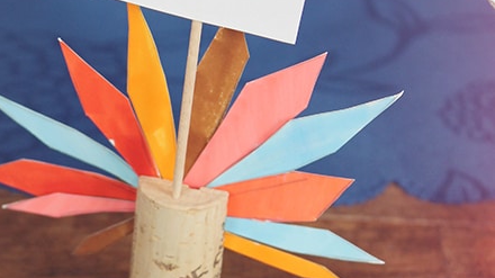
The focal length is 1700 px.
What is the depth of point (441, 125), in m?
0.59
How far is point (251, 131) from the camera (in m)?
0.45
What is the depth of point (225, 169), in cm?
45.3
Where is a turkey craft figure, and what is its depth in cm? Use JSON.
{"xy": [217, 129], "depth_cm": 45.1}
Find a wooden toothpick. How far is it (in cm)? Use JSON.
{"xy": [186, 106], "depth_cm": 43.3}
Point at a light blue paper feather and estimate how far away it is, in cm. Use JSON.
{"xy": [304, 141], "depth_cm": 45.0}
